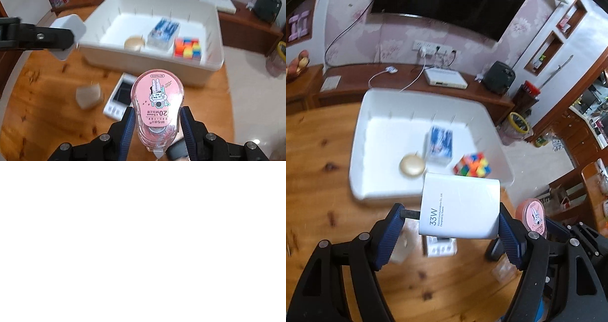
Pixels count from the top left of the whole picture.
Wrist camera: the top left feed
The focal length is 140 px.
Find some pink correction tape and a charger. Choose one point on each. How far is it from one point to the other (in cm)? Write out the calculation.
Pink correction tape: at (158, 95), depth ≈ 11.0 cm
Charger: at (77, 26), depth ≈ 11.1 cm
Difference across the image ≈ 9.9 cm
Depth difference = 11.1 − 11.0 = 0.1 cm
Distance = √(difference across the image² + depth difference²) = √(9.9² + 0.1²) = 9.9 cm
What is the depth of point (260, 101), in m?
0.916
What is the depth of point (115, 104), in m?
0.239
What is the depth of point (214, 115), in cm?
25.3
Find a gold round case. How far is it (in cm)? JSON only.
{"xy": [134, 43], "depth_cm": 33.2}
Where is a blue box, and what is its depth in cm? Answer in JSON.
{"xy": [164, 33], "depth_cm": 32.7}
